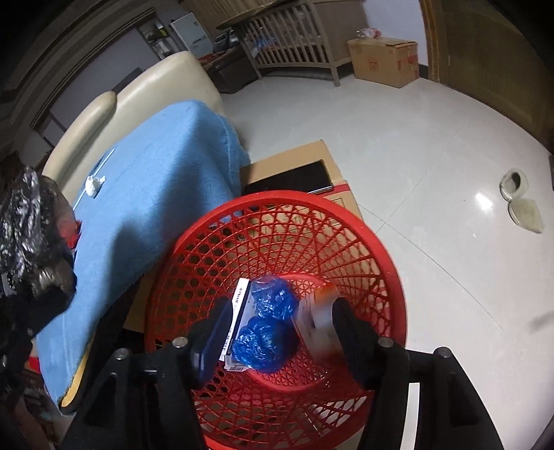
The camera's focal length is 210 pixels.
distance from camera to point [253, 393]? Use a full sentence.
Point [253, 393] appears at a camera distance of 0.213 meters.
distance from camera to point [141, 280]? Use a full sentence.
Point [141, 280] appears at a camera distance of 0.196 meters.
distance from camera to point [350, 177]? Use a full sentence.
Point [350, 177] appears at a camera distance of 0.894 meters.
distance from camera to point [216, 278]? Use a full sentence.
Point [216, 278] appears at a camera distance of 0.264 meters.
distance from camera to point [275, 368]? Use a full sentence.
Point [275, 368] appears at a camera distance of 0.216 meters.
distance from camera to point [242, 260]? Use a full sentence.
Point [242, 260] appears at a camera distance of 0.269 meters.
